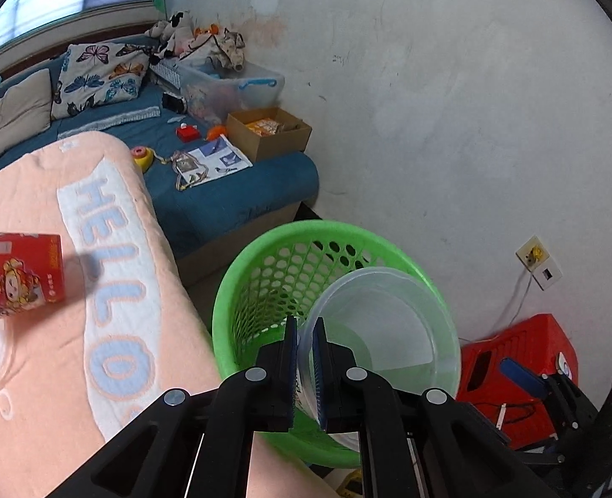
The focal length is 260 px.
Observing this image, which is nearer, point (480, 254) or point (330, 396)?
point (330, 396)

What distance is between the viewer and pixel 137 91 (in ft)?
3.436

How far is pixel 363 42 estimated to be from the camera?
2.098ft

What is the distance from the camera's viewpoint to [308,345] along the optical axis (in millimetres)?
105

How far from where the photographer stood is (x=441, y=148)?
0.662 meters

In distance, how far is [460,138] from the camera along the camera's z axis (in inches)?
23.96

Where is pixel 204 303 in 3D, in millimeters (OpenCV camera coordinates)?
(-332, 177, 796)

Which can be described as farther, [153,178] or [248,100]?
[248,100]

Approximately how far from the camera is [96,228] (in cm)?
21.0

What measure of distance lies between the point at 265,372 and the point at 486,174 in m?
0.787

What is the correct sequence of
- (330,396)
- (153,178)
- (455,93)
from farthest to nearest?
(153,178)
(455,93)
(330,396)

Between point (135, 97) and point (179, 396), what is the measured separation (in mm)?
1598

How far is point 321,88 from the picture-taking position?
2.731 feet

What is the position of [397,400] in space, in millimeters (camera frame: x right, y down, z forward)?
(29, 47, 68)

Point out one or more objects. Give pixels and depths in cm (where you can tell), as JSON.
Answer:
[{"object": "clear plastic cup", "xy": [386, 331]}, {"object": "clear storage bin", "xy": [234, 89]}, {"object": "green mesh basket", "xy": [268, 276]}, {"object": "blue couch", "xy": [238, 199], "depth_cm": 75.2}, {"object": "red printed paper cup", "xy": [10, 276]}, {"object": "cardboard box", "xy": [268, 132]}]

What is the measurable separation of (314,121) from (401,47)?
452 millimetres

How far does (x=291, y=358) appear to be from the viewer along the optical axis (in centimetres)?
8.9

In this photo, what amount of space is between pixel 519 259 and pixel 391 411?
83.8 centimetres
